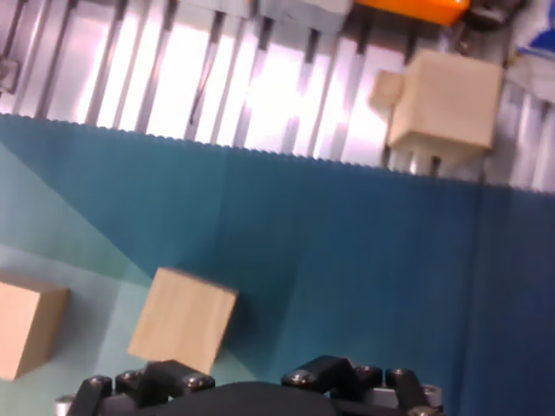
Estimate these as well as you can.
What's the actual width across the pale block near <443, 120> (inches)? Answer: 2.6 in.
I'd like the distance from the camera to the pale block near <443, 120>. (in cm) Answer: 38.6 cm.
